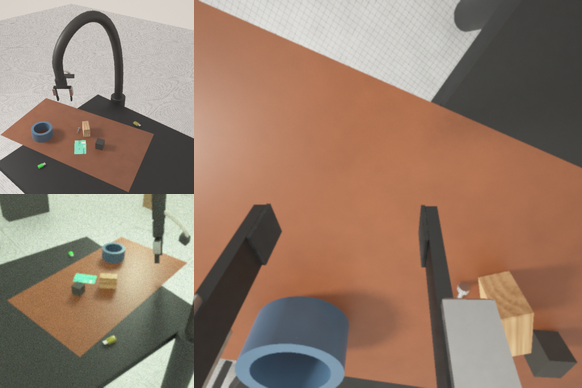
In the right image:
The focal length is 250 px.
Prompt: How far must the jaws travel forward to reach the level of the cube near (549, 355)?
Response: About 0.023 m

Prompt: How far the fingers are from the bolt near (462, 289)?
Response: About 0.181 m

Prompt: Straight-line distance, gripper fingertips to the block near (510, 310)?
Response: About 0.184 m

